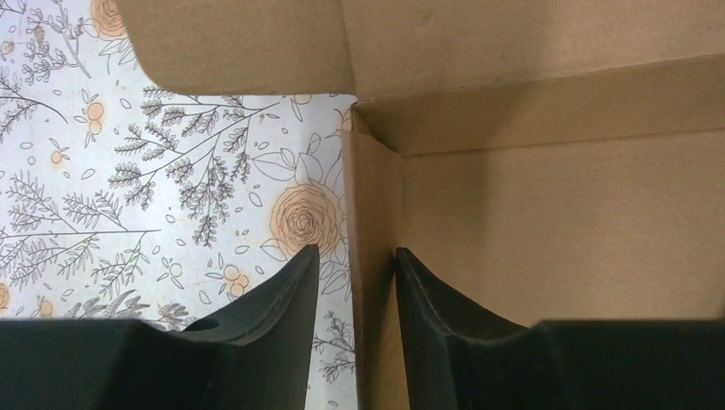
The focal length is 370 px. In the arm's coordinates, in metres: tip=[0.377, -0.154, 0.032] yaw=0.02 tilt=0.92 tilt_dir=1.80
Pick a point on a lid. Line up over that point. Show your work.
Lid: pixel (371, 49)
Where the gripper would land: (374, 249)
Gap right in the image ~ 0.016 m
Gap up in the image ~ 0.063 m
Image right, in the arm's axes = (cos(yaw), sin(yaw)) = (cos(0.02), sin(0.02)) = (1.000, 0.020)
Image up, in the arm's axes = (-sin(yaw), cos(yaw)) = (-0.020, 1.000)
Move = gap right * image right + gap up * image up = 0.016 * (1.000, 0.020) + 0.063 * (-0.020, 1.000) = (0.015, 0.063) m
New position = tip + move = (0.377, -0.154) + (0.015, 0.063) = (0.392, -0.091) m
Distance to move = sqrt(0.015**2 + 0.063**2) = 0.065 m
Lined up before the move (within 0.02 m)? 0.065 >= 0.02, so no
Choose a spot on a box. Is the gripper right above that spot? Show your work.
Box: pixel (534, 141)
Where the gripper would land: (374, 249)
Gap right in the image ~ 0.069 m
Gap up in the image ~ 0.047 m
Image right, in the arm's axes = (cos(yaw), sin(yaw)) = (cos(0.02), sin(0.02)) = (1.000, 0.020)
Image up, in the arm's axes = (-sin(yaw), cos(yaw)) = (-0.020, 1.000)
Move = gap right * image right + gap up * image up = 0.069 * (1.000, 0.020) + 0.047 * (-0.020, 1.000) = (0.068, 0.048) m
New position = tip + move = (0.377, -0.154) + (0.068, 0.048) = (0.445, -0.106) m
Distance to move = sqrt(0.068**2 + 0.048**2) = 0.083 m
Lined up (within 0.02 m)? 0.083 >= 0.02, so no
